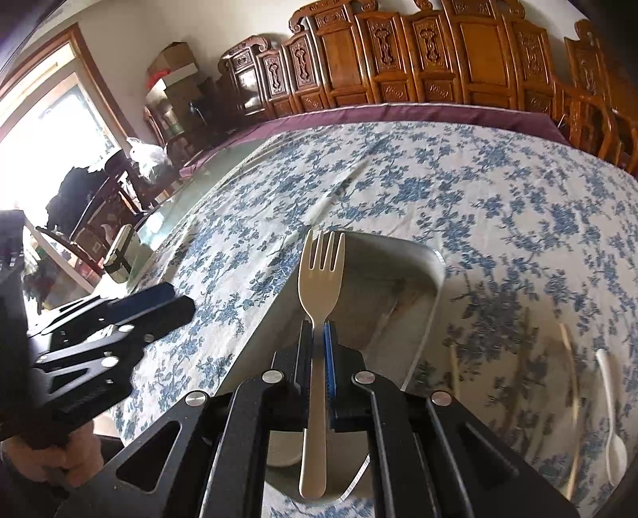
Looking through the camera, the beige fork at pixel (321, 279) is about 15.0 centimetres away.
The camera's distance to the white spoon at pixel (281, 454) comes out to 15.3 centimetres.
The distance between the lens and the spot at (448, 213) is 26.8 centimetres.
In this photo, of the spot at (467, 326) and the spot at (340, 328), the more distant one is the spot at (340, 328).
From the viewpoint of this photo, the metal tray at pixel (435, 271) is 18.5 centimetres away.
Along the camera's viewing axis, the spot at (182, 114) is 134.3 centimetres out.
